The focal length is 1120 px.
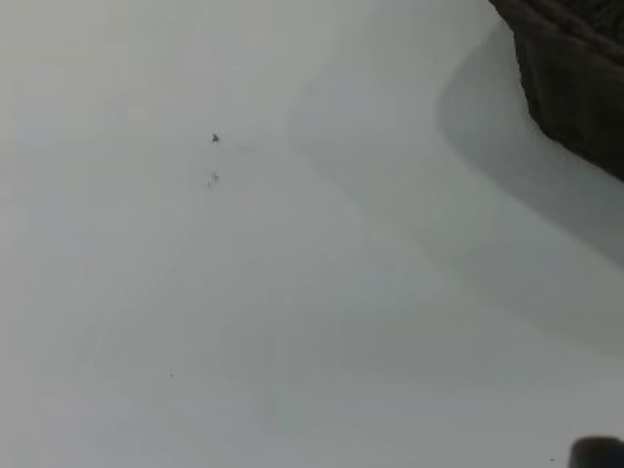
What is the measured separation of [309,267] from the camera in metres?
0.477

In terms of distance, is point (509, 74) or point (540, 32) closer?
point (540, 32)

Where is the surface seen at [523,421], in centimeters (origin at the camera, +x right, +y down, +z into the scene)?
(8.3, 7.4, 43.7)

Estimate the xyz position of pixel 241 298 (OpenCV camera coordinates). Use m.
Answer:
(-0.030, 0.027, 0.472)

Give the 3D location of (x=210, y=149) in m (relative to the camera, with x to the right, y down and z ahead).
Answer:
(-0.046, -0.038, 0.509)

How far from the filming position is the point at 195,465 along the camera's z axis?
439 millimetres

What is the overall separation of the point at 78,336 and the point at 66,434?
42mm

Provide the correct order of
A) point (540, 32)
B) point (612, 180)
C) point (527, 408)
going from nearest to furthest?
point (540, 32), point (527, 408), point (612, 180)

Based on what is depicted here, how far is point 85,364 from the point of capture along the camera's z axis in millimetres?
464

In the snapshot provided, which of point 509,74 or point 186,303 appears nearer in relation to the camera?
point 186,303

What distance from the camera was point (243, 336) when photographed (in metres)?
0.464

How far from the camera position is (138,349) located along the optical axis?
1.525 feet

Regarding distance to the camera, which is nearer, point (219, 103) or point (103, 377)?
point (103, 377)

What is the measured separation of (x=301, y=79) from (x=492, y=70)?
8.9cm

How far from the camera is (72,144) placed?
1.692 feet

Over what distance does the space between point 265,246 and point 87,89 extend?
0.394 ft

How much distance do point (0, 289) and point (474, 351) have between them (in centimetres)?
20.0

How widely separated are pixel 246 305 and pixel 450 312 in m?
0.085

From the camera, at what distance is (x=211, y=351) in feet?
1.515

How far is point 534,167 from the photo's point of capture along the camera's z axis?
0.492 metres

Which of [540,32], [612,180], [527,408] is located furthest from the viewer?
[612,180]

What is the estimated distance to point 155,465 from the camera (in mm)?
441

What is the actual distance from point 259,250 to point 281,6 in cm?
13.3
